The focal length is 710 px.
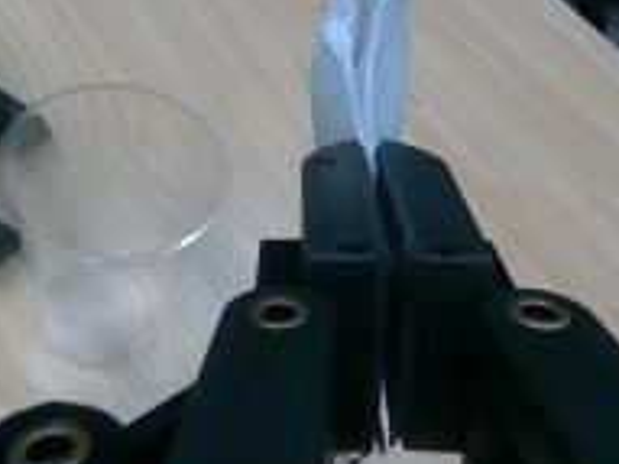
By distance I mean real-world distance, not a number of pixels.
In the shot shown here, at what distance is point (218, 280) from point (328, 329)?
0.24 meters

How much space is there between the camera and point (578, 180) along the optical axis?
408 millimetres

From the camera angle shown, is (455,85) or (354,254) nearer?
(354,254)

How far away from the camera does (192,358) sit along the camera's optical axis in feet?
0.93

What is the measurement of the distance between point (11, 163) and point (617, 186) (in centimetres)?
33.8

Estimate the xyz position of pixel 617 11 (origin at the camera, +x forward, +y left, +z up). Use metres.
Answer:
(1.675, -0.745, 0.535)

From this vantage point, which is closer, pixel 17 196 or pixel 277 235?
pixel 17 196

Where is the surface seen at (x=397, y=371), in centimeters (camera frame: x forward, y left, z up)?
(8.6, -1.0, -1.6)

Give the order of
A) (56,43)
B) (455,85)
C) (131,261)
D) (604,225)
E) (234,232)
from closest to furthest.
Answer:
(131,261) → (234,232) → (56,43) → (604,225) → (455,85)

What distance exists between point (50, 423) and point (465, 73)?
0.41 m

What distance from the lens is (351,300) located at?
8.1 centimetres

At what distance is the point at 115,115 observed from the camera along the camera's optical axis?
237 millimetres

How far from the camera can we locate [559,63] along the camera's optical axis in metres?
0.47

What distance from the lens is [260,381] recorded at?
6.3 centimetres

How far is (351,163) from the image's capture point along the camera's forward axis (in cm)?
10.6

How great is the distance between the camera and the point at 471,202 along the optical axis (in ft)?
1.23

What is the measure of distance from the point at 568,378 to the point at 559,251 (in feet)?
1.07
